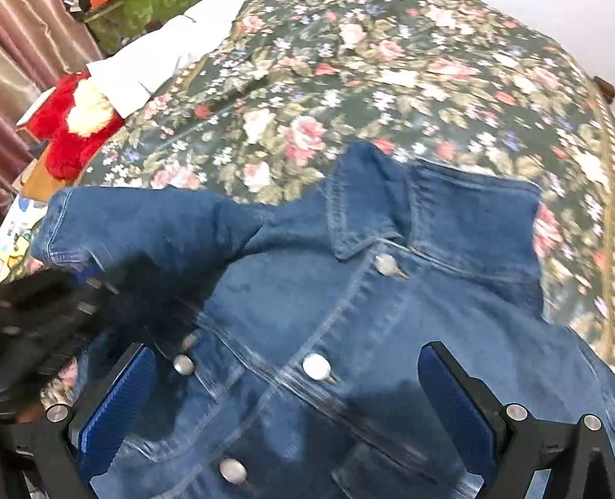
Who's closer to the camera, point (323, 77) or point (250, 493)? Answer in a sentence.
=> Measured from the camera, the closer of point (323, 77) and point (250, 493) is point (250, 493).
At which pixel can you see the bed, and how far away, in millimetres?
=> (386, 72), 356 mm
